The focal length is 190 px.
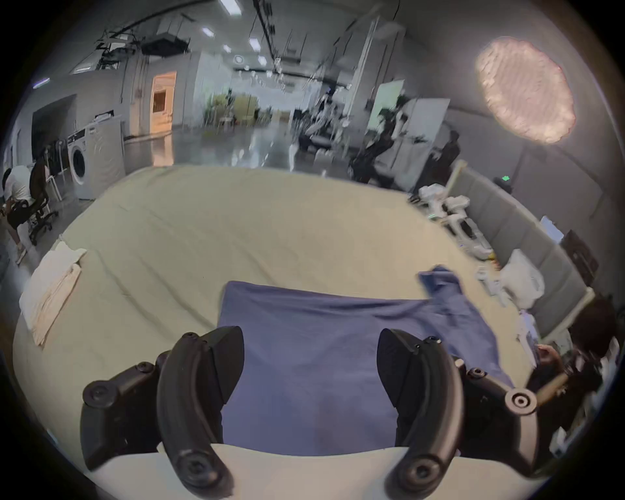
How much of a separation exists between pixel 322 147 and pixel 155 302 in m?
3.863

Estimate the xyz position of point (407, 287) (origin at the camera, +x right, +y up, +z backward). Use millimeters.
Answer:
(228, -90, -405)

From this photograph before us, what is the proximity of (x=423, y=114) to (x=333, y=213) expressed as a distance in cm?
313.9

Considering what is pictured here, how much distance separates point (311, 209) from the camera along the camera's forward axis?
0.573 meters

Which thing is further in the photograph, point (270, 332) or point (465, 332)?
point (465, 332)

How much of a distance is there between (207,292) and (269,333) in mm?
128

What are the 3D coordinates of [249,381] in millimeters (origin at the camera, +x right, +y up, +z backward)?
(-82, -170, -192)

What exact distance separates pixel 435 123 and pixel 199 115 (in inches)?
252.65

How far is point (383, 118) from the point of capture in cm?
211.0

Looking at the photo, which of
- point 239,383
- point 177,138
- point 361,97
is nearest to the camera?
point 239,383

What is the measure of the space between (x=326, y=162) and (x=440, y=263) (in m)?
3.090

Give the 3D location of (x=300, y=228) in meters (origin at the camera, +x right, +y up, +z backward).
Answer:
(-0.033, 0.060, -0.484)

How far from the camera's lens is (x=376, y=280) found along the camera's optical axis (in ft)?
1.302

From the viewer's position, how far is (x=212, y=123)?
4557 mm

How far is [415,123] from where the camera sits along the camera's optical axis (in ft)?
7.683

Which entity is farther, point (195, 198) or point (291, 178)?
point (291, 178)

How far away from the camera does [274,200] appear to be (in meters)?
0.570

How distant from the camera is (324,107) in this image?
9.598 feet

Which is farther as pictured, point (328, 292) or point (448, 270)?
point (448, 270)

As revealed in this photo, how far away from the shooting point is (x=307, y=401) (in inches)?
7.44

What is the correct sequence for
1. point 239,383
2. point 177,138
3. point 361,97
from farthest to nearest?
point 361,97 → point 177,138 → point 239,383

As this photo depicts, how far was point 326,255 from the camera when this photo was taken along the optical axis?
42.4cm

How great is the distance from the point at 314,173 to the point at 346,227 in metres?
2.171
